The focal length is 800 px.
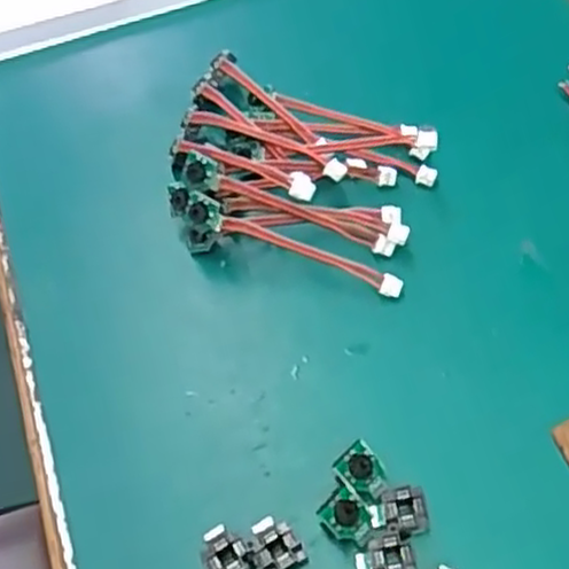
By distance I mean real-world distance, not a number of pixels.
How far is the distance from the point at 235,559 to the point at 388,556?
48 millimetres

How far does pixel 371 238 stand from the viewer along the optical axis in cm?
32.3

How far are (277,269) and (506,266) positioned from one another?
0.314 ft

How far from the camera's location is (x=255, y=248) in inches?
13.45

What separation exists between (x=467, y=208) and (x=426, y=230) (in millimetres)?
23

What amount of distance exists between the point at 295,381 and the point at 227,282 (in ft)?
0.186

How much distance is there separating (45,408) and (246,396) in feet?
0.247

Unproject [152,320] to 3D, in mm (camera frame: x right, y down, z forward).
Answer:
(-52, 14, 333)

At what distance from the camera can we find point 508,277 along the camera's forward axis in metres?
0.316

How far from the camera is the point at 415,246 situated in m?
0.329

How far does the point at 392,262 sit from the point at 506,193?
66 mm

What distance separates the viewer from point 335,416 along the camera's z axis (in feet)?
0.961

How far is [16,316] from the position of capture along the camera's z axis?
1.077 feet

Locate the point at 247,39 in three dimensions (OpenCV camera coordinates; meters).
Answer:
(-0.020, -0.137, 0.441)

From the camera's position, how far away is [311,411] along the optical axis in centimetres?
29.5

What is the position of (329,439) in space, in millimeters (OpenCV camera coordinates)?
(17, 55, 288)

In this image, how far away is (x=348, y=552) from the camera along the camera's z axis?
0.865 feet

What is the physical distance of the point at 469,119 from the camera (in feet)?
1.286
